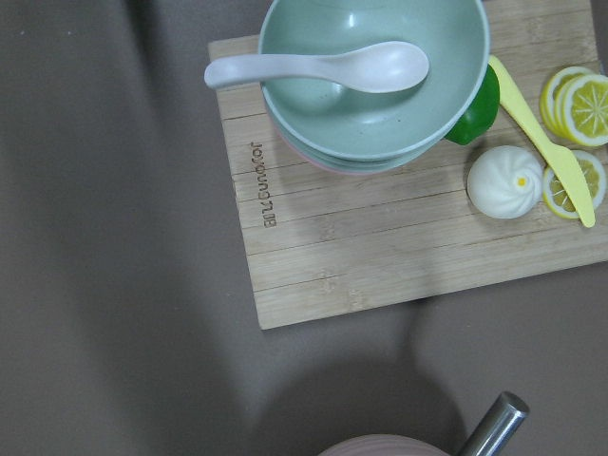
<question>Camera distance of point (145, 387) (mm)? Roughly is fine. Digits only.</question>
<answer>375</answer>
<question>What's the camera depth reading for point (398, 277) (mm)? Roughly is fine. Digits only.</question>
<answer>375</answer>
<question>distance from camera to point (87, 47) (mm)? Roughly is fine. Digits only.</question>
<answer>361</answer>
